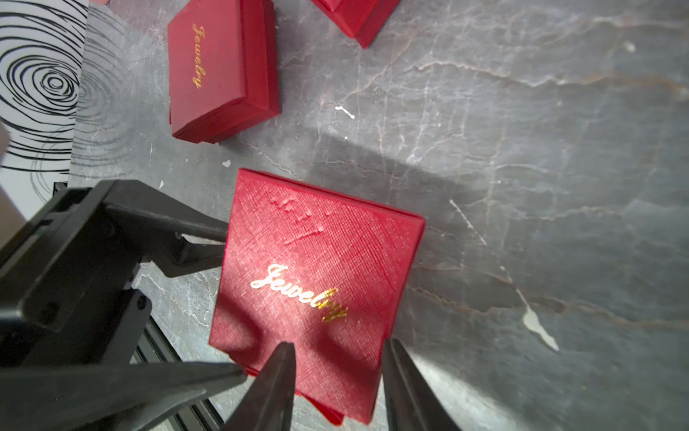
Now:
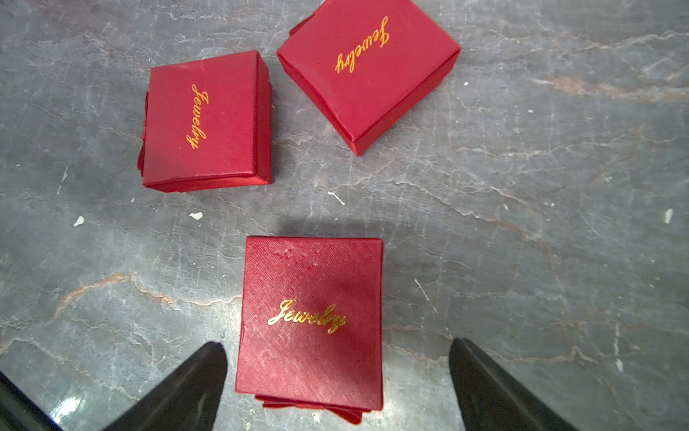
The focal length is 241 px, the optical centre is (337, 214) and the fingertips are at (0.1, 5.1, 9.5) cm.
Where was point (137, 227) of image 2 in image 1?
[191, 182]
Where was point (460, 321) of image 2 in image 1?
[526, 256]
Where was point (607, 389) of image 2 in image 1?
out of view
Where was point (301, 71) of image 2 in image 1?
out of view
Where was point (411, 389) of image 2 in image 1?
[447, 347]
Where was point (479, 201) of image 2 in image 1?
[568, 53]
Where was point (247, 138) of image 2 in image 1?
[234, 62]
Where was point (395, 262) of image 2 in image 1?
[421, 180]
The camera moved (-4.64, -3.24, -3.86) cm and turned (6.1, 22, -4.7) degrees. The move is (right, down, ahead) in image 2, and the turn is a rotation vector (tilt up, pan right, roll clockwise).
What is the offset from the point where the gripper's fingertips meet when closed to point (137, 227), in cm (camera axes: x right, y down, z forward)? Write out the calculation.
Match in image 1: (191, 182)
Lens distortion: small
Without the rotation = (191, 182) rotated by (-6.1, -22, 4.7) degrees = (23, 179)
Disparity in x = 23 - 137 = -114 px
Pixels from centre = 23 - 337 = -314 px
Depth = (focal length * move right - pixels from centre * move ahead) / disparity = (241 * (-4.64) - (-314) * (-3.86)) / (-114) = (-1118.24 - 1212.04) / (-114) = -2330.28 / (-114) = 20.4 cm
Right of the camera = (x - centre x) * depth / focal length = (137 - 337) * 20.4 / 241 = -16.9 cm
Down from the camera = (y - centre y) * depth / focal length = (227 - 214) * 20.4 / 241 = 1.1 cm
From the fingertips = (right, down, depth) - fingertips = (-16.9, 1.1, 20.4) - (0.1, 5.1, 9.5) = (-17.0, -4.0, 10.9) cm
Between the fingers? no
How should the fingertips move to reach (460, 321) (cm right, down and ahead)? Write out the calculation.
Match in image 1: (526, 256)
Lens distortion: small
Without the rotation = (526, 256) rotated by (-6.1, -22, 4.7) degrees = (405, 283)
Disparity in x = 405 - 460 = -55 px
Pixels from centre = 405 - 337 = 68 px
Depth = (focal length * move right - pixels from centre * move ahead) / disparity = (241 * (-4.64) - 68 * (-3.86)) / (-55) = (-1118.24 - (-262.48)) / (-55) = -855.76 / (-55) = 15.6 cm
Right of the camera ≈ 8.0 cm
Down from the camera ≈ 6.4 cm
From the fingertips = (right, down, depth) - fingertips = (8.0, 6.4, 15.6) - (0.1, 5.1, 9.5) = (7.9, 1.3, 6.1) cm
Between the fingers? no
